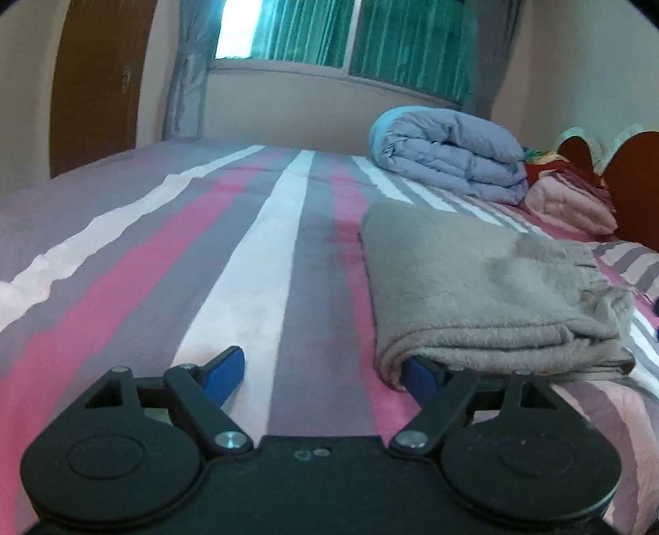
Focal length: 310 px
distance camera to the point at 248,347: 0.165m.
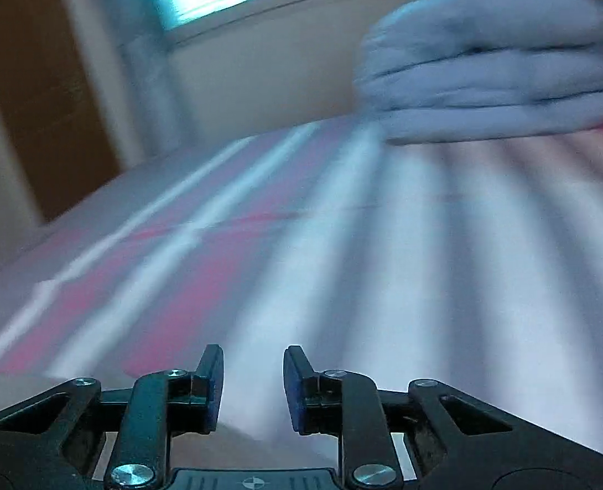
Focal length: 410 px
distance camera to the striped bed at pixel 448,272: 0.259m.
